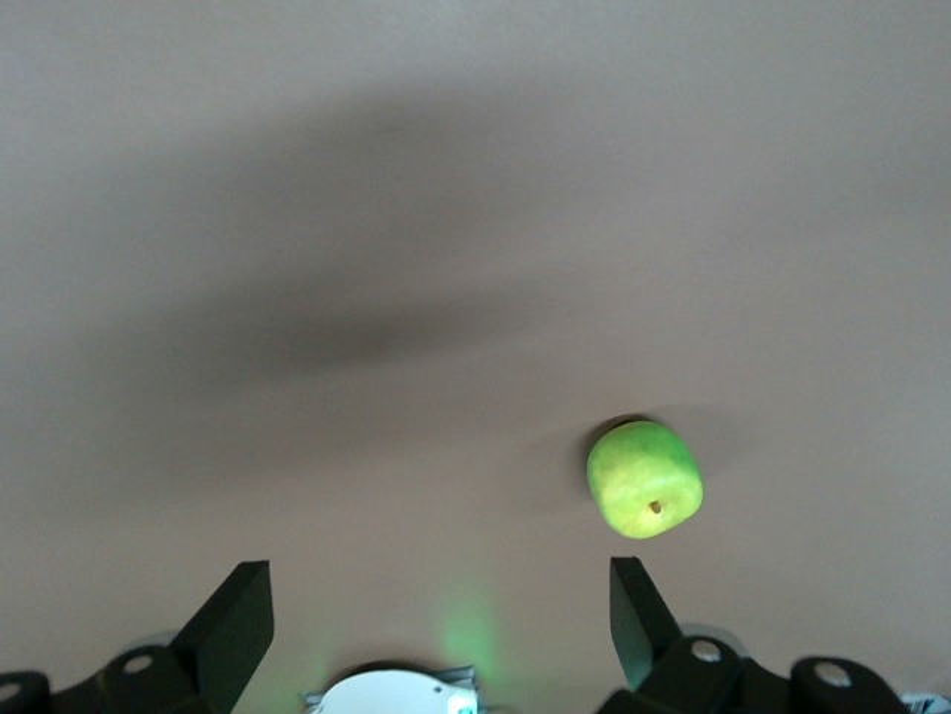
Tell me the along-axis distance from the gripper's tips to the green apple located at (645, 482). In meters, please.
Still 0.221 m.
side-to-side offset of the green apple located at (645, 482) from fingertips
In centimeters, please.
Just about 12.6 cm right.
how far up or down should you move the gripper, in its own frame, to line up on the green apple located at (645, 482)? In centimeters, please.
Go 5.0 cm down.
